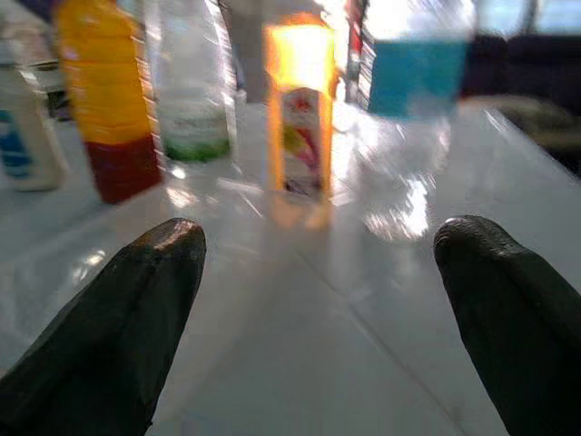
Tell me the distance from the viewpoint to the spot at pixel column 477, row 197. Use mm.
357
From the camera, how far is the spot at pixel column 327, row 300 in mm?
224
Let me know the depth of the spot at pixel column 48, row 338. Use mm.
56
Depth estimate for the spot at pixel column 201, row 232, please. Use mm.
100
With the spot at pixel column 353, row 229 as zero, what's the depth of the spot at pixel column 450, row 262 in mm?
-206
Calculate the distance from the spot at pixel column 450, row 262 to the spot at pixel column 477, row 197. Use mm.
301
